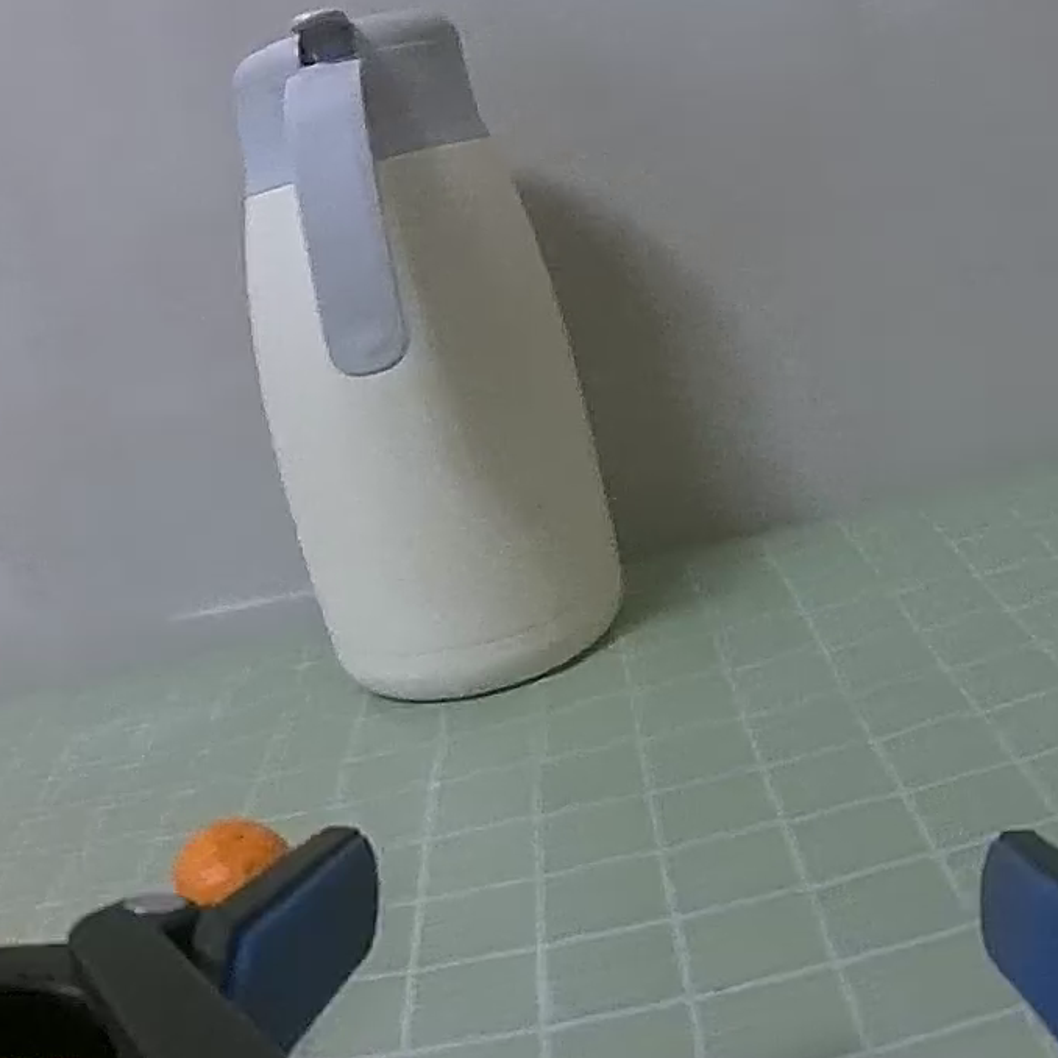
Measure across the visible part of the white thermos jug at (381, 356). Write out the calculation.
Actual span ≈ 11.7 cm
Edges: (263, 387), (559, 311)
Span in pixels = √((559 − 263)² + (387 − 311)²) = 306 px
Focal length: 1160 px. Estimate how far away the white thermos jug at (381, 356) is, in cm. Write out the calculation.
Distance from the camera = focal length × actual span ÷ span in pixels = 1160 × 11.7 ÷ 306 = 44.4 cm
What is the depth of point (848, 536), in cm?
53.5
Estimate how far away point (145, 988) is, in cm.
7.7
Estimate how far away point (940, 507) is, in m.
0.55
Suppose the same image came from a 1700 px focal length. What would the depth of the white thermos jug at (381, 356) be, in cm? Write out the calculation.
Distance from the camera = focal length × actual span ÷ span in pixels = 1700 × 11.7 ÷ 306 = 65.0 cm
